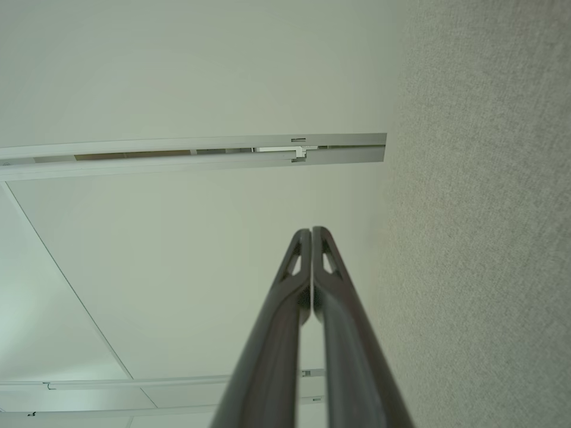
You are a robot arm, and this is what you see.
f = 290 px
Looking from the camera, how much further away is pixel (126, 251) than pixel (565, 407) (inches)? 30.4
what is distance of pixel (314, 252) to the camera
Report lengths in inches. 3.5
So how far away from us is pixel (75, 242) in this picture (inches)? 35.1
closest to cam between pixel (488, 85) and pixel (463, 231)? pixel (488, 85)
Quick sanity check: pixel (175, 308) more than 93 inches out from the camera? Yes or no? No
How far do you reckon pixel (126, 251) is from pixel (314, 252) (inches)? 37.6
